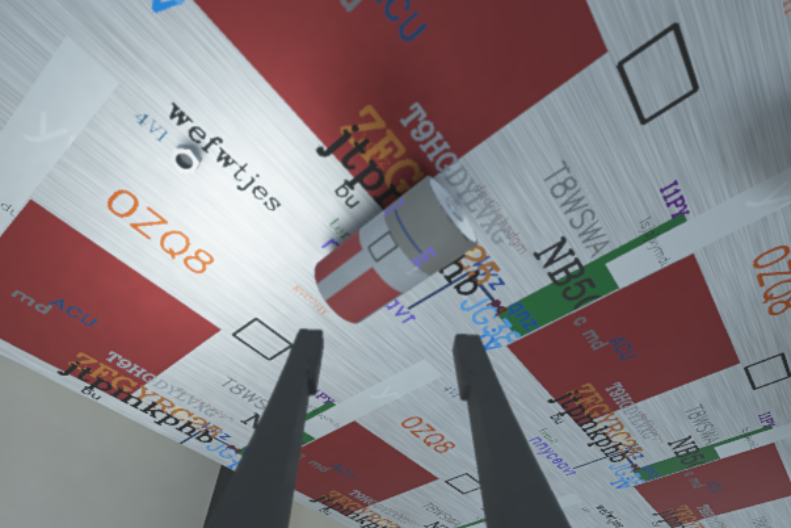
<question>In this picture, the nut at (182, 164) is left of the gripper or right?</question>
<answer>left</answer>
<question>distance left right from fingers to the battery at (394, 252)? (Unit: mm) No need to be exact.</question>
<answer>2 millimetres right</answer>
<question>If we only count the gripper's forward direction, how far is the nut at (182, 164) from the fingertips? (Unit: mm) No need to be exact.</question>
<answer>around 61 millimetres</answer>
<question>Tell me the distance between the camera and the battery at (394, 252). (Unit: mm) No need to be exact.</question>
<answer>around 153 millimetres</answer>
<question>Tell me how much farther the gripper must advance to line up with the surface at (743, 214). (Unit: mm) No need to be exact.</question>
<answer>around 71 millimetres</answer>
